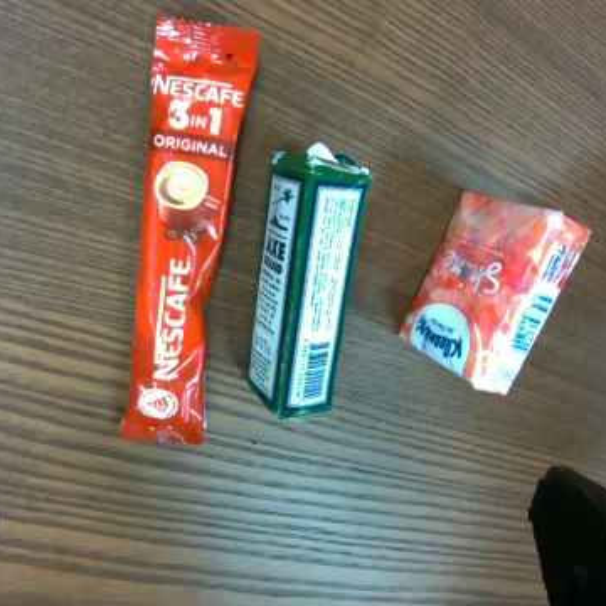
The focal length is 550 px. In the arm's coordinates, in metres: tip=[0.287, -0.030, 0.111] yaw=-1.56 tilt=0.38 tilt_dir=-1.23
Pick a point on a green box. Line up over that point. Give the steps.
Green box: pixel (318, 187)
Spot straight below the gripper: (151, 296)
Error right in the picture ≈ 0.053 m
Error up in the picture ≈ 0.039 m
Picture right, in the arm's axes = (cos(yaw), sin(yaw)) = (cos(-1.56), sin(-1.56)) = (0.011, -1.000)
Picture up, in the arm's axes = (-sin(yaw), cos(yaw)) = (1.000, 0.011)
Move = error right × picture right + error up × picture up = 0.053 × (0.011, -1.000) + 0.039 × (1.000, 0.011) = (0.040, -0.053) m
Goal = tip + move = (0.287, -0.030) + (0.040, -0.053) = (0.327, -0.083) m
Length of the move = √(0.040² + (-0.053)²) = 0.066 m
Lined up to begin with (within 0.02 m)? 0.066 ≥ 0.02, so no
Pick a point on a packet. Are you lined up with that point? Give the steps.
Packet: pixel (509, 251)
Spot straight below the gripper: (151, 296)
Error right in the picture ≈ 0.136 m
Error up in the picture ≈ 0.013 m
Picture right, in the arm's axes = (cos(yaw), sin(yaw)) = (cos(-1.56), sin(-1.56)) = (0.011, -1.000)
Picture up, in the arm's axes = (-sin(yaw), cos(yaw)) = (1.000, 0.011)
Move = error right × picture right + error up × picture up = 0.136 × (0.011, -1.000) + 0.013 × (1.000, 0.011) = (0.014, -0.136) m
Goal = tip + move = (0.287, -0.030) + (0.014, -0.136) = (0.301, -0.166) m
Length of the move = √(0.014² + (-0.136)²) = 0.137 m
Lined up (within 0.02 m)? 0.137 ≥ 0.02, so no
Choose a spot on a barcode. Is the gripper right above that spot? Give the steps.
Barcode: pixel (539, 308)
Spot straight below the gripper: (151, 296)
Error right in the picture ≈ 0.144 m
Error up in the picture ≈ -0.009 m
Picture right, in the arm's axes = (cos(yaw), sin(yaw)) = (cos(-1.56), sin(-1.56)) = (0.011, -1.000)
Picture up, in the arm's axes = (-sin(yaw), cos(yaw)) = (1.000, 0.011)
Move = error right × picture right + error up × picture up = 0.144 × (0.011, -1.000) + (-0.009) × (1.000, 0.011) = (-0.007, -0.144) m
Goal = tip + move = (0.287, -0.030) + (-0.007, -0.144) = (0.280, -0.174) m
Length of the move = √((-0.007)² + (-0.144)²) = 0.144 m
Lined up (within 0.02 m)? 0.144 ≥ 0.02, so no
